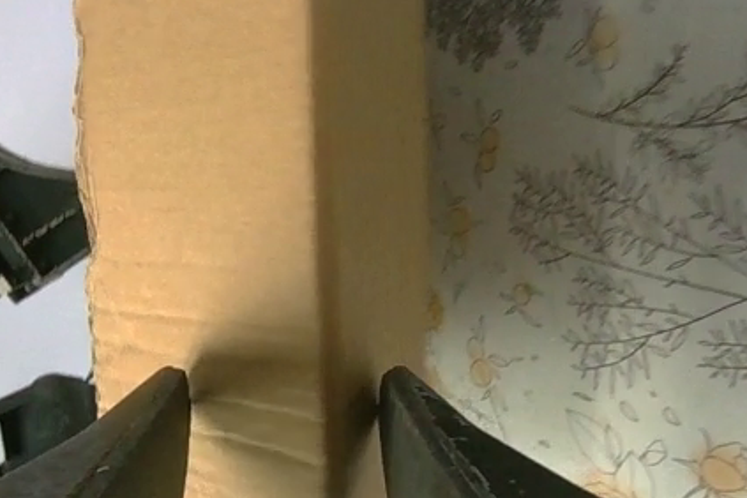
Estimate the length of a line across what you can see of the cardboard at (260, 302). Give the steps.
Physical size ≈ 7.2 cm
Endpoints: (90, 305), (424, 300)
Size in pixels = √((424 − 90)² + (305 − 300)²) = 334 px
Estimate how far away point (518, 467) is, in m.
0.090
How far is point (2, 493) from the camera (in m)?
0.083
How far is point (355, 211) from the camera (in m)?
0.136
